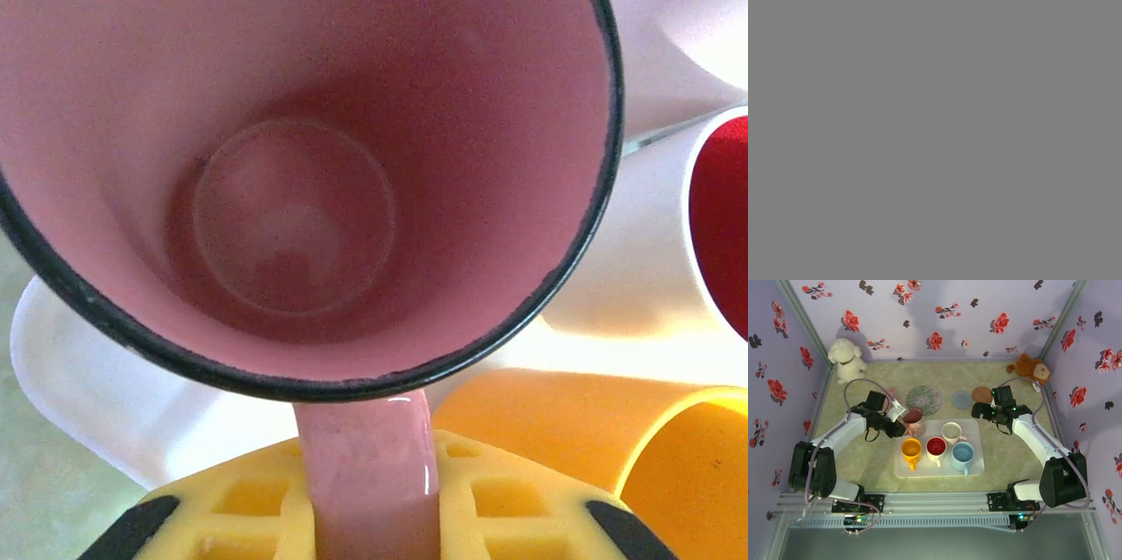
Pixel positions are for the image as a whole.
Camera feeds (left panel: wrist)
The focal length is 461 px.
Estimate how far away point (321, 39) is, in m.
0.104
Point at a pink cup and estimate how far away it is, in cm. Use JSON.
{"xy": [293, 210], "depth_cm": 14.0}
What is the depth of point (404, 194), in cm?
13.2
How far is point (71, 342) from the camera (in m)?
0.147
